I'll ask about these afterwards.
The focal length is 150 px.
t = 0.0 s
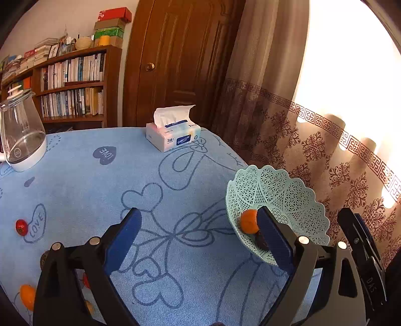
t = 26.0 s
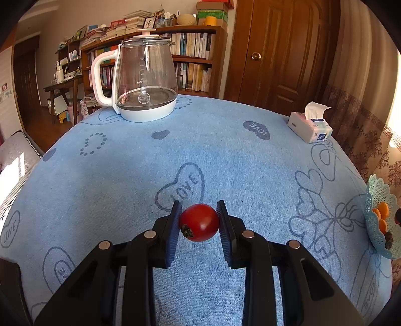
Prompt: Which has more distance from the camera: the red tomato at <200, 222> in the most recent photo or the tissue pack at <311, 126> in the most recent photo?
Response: The tissue pack.

